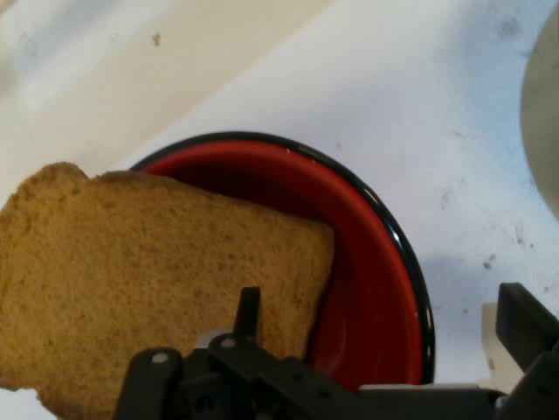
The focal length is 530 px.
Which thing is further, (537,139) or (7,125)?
(7,125)

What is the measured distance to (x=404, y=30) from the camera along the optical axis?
247 millimetres

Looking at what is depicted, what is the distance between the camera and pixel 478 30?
236 millimetres

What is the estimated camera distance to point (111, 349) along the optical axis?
0.20 meters

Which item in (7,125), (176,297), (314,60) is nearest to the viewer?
(176,297)

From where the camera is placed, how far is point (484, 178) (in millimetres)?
228

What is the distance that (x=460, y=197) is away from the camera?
231mm

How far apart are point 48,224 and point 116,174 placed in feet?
0.10

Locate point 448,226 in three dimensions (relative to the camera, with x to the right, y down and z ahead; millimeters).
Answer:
(73, 7, 231)

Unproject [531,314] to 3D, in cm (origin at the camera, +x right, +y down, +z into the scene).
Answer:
(6.8, 2.8, 14.4)

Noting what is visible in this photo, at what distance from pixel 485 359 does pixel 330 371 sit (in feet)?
0.22

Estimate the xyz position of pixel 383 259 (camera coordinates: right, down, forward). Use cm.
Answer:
(3.8, 1.8, 19.2)

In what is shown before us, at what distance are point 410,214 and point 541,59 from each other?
85mm

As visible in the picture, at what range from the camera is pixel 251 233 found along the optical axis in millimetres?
209

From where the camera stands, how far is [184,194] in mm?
208

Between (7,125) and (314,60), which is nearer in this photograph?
(314,60)

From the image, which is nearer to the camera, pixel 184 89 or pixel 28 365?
pixel 28 365

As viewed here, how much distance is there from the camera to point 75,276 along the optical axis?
20.2cm

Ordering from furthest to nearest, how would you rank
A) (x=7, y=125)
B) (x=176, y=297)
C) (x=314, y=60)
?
1. (x=7, y=125)
2. (x=314, y=60)
3. (x=176, y=297)

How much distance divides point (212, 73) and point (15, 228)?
12.9 cm

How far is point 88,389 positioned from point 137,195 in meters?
0.07

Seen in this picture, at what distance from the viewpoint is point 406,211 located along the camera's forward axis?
238mm

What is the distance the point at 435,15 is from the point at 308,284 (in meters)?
0.14
